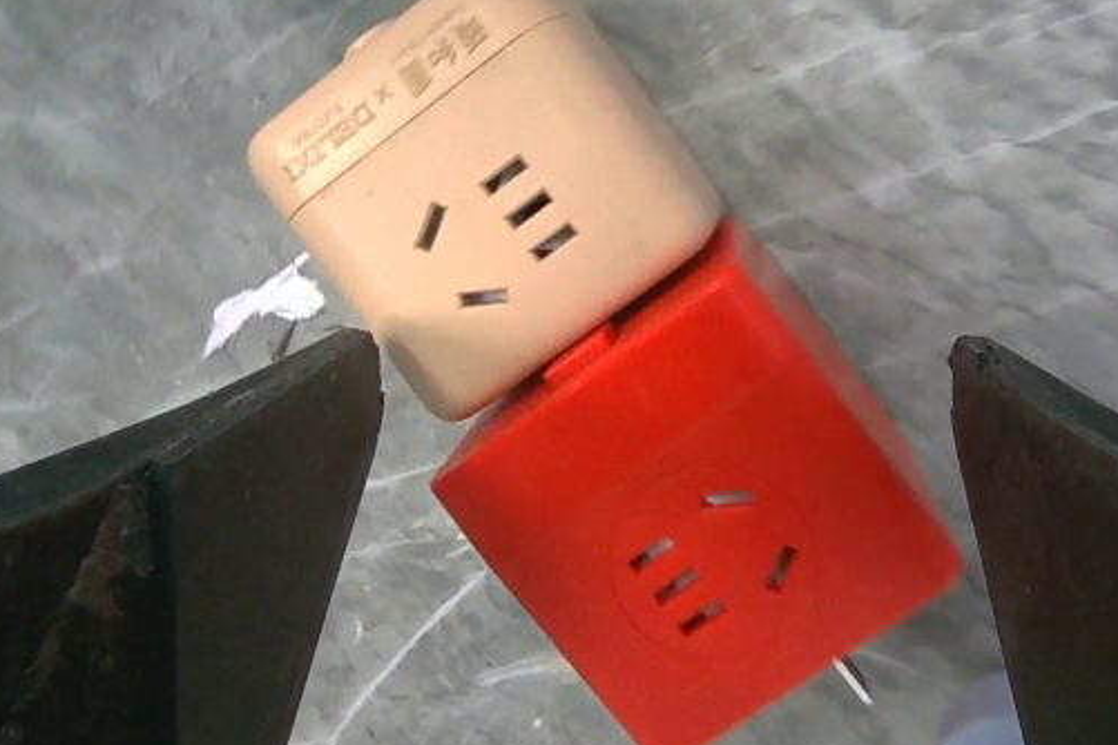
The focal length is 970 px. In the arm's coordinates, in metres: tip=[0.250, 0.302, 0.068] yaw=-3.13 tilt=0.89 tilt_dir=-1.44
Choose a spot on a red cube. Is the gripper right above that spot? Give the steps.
Red cube: at (699, 534)
Going straight down, the gripper lands at: (660, 357)
Error right in the picture ≈ 0.007 m
Error up in the picture ≈ -0.025 m
Picture right, in the arm's axes = (cos(yaw), sin(yaw)) = (cos(-3.13), sin(-3.13)) = (-1.000, -0.012)
Picture up, in the arm's axes = (-sin(yaw), cos(yaw)) = (0.012, -1.000)
Move = error right × picture right + error up × picture up = 0.007 × (-1.000, -0.012) + (-0.025) × (0.012, -1.000) = (-0.007, 0.025) m
New position = tip + move = (0.250, 0.302) + (-0.007, 0.025) = (0.243, 0.327) m
Length of the move = √((-0.007)² + 0.025²) = 0.026 m
Lined up (within 0.02 m)? 0.026 ≥ 0.02, so no
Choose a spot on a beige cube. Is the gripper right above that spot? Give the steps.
Beige cube: at (480, 175)
Going straight down, the gripper lands at: (660, 357)
Error right in the picture ≈ -0.027 m
Error up in the picture ≈ 0.027 m
Picture right, in the arm's axes = (cos(yaw), sin(yaw)) = (cos(-3.13), sin(-3.13)) = (-1.000, -0.012)
Picture up, in the arm's axes = (-sin(yaw), cos(yaw)) = (0.012, -1.000)
Move = error right × picture right + error up × picture up = -0.027 × (-1.000, -0.012) + 0.027 × (0.012, -1.000) = (0.027, -0.027) m
New position = tip + move = (0.250, 0.302) + (0.027, -0.027) = (0.277, 0.275) m
Length of the move = √(0.027² + (-0.027)²) = 0.038 m
Lined up (within 0.02 m)? 0.038 ≥ 0.02, so no
